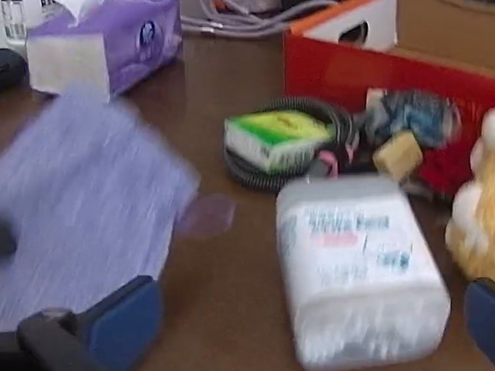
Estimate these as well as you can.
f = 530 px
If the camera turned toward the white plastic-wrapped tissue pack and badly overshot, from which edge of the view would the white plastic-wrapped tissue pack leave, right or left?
left
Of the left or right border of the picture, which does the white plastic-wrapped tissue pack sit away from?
left
